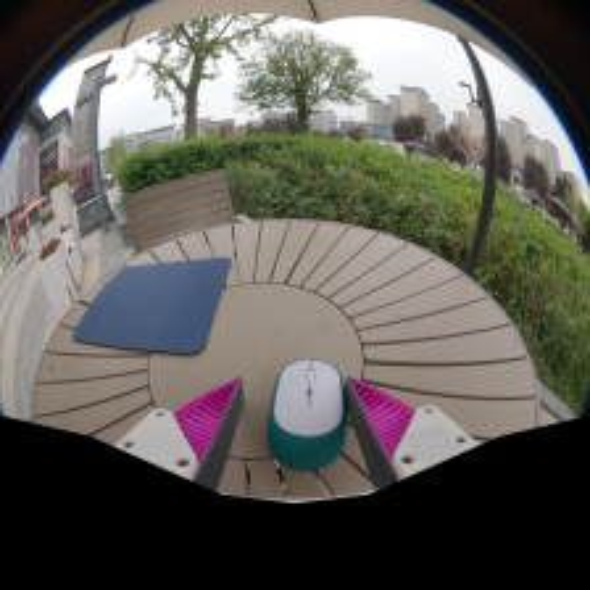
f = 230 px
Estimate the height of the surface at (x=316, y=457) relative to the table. about 4.0 cm
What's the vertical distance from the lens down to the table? about 19.0 cm
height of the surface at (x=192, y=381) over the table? about 0.0 cm
